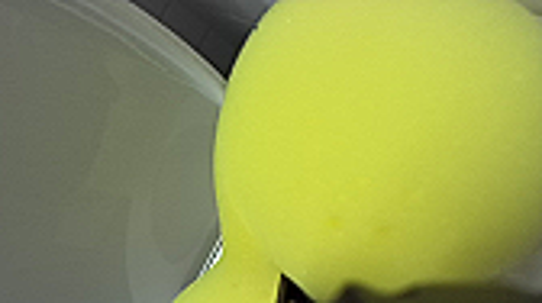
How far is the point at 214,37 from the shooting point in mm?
520

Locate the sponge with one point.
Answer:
(379, 146)
